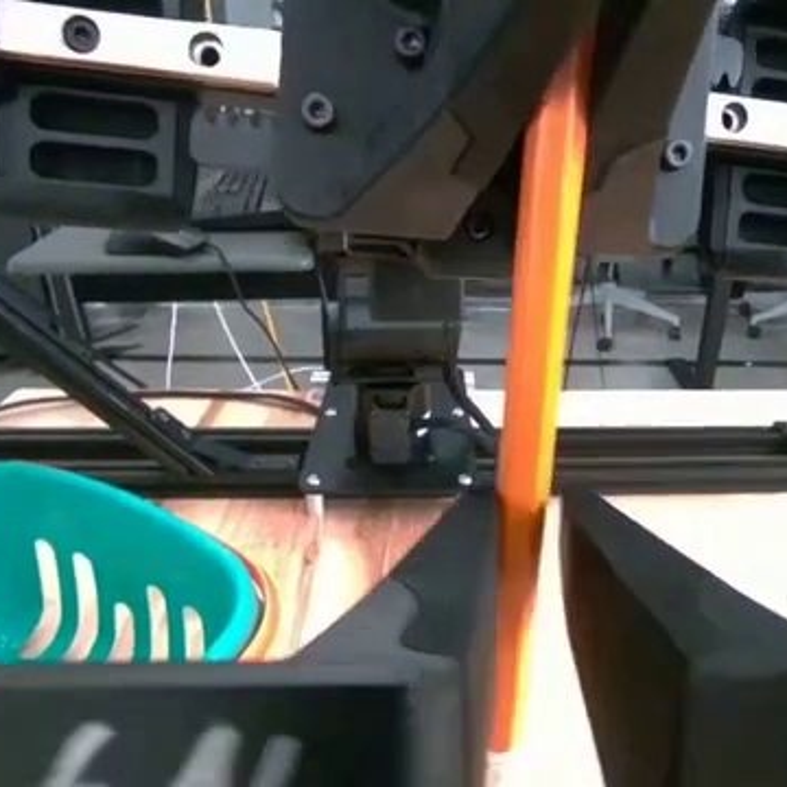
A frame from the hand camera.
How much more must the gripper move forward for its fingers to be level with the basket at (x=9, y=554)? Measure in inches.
About 8.3 in
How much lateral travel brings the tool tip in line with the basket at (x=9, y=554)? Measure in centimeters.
Left by 24.7 cm
